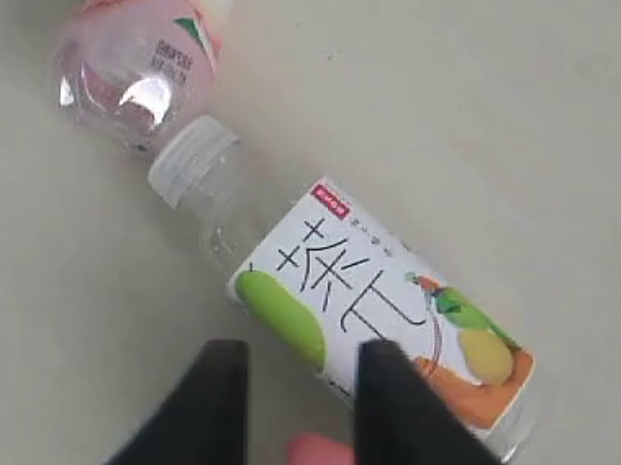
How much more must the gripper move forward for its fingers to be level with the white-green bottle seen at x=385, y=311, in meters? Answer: 0.166 m
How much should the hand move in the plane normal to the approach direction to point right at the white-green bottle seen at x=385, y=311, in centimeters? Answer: 3.5 cm to the right; 8.4 cm down
